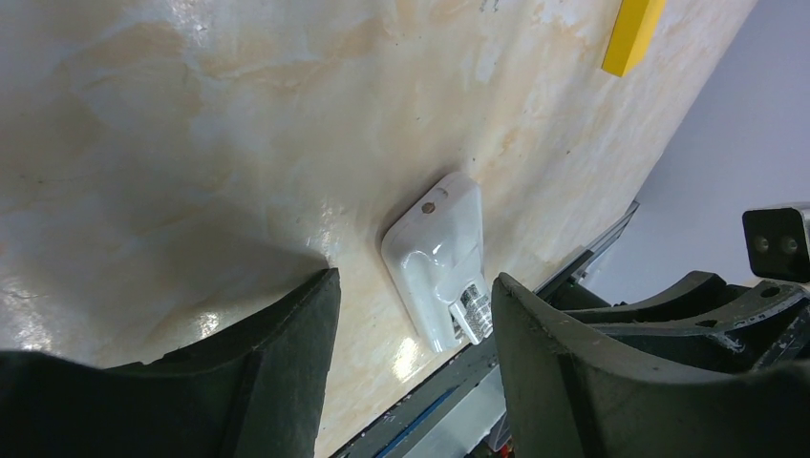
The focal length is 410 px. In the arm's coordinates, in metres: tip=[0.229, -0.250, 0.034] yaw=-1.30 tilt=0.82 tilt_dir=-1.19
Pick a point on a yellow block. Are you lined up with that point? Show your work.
Yellow block: pixel (628, 57)
Spot straight below the gripper: (368, 250)
Gap right in the image ≈ 0.174 m
Gap up in the image ≈ 0.029 m
Image right, in the arm's axes = (cos(yaw), sin(yaw)) = (cos(-1.30), sin(-1.30)) = (0.267, -0.964)
Image up, in the arm's axes = (-sin(yaw), cos(yaw)) = (0.964, 0.267)
Move = gap right * image right + gap up * image up = 0.174 * (0.267, -0.964) + 0.029 * (0.964, 0.267) = (0.074, -0.160) m
Goal = tip + move = (0.229, -0.250) + (0.074, -0.160) = (0.303, -0.410) m
Length of the move = sqrt(0.074^2 + (-0.160)^2) = 0.176 m
Lined up (within 0.02 m)? 0.176 >= 0.02, so no
